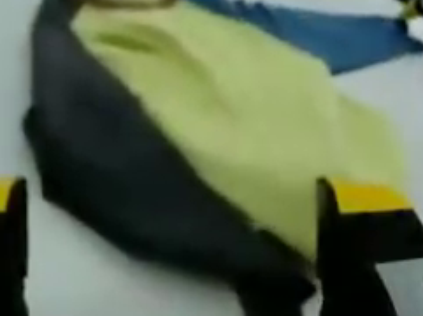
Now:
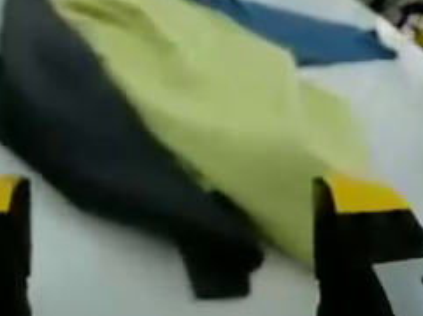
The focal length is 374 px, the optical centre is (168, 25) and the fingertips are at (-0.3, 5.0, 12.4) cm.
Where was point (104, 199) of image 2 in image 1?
[150, 241]
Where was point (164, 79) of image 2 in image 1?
[198, 109]
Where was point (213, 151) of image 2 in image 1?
[254, 182]
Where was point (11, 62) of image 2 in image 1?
[46, 110]
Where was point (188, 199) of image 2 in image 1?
[236, 239]
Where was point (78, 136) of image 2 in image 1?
[121, 185]
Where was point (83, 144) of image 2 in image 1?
[125, 189]
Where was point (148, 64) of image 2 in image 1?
[181, 93]
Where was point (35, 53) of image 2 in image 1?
[69, 98]
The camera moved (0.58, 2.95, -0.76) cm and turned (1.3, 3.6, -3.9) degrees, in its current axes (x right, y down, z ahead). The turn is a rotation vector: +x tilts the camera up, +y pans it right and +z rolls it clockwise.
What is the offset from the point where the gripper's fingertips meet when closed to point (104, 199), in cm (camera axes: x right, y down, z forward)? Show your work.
Same point in image 1: (150, 241)
Lens distortion: too large to triangulate
Estimated depth ≈ 19.0 cm
Right of the camera ≈ -3.6 cm
Down from the camera ≈ 9.7 cm
Offset = (right, down, depth) - fingertips = (-3.6, 9.7, 19.0) - (-0.3, 5.0, 12.4) = (-3.3, 4.7, 6.6) cm
Between the fingers? no
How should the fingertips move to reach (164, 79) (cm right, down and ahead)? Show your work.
Same point in image 1: (198, 109)
Lens distortion: small
With the camera's turn undone = (198, 109) rotated by (-1.3, -3.6, 3.9) degrees = (168, 119)
Disparity in y = 119 - 79 = 40 px
Pixels from centre = 119 - 25 = 94 px
Depth = (focal length * move down - pixels from centre * move ahead) / disparity = (374 * 2.95 - 94 * (-0.76)) / 40 = (1103.3 - (-71.44)) / 40 = 1174.74 / 40 = 29.4 cm
Right of the camera = (x - centre x) * depth / focal length = (164 - 168) * 29.4 / 374 = -0.3 cm
Down from the camera = (y - centre y) * depth / focal length = (79 - 25) * 29.4 / 374 = 4.2 cm
Offset = (right, down, depth) - fingertips = (-0.3, 4.2, 29.4) - (-0.3, 5.0, 12.4) = (0.0, -0.8, 17.0) cm
Between the fingers? no
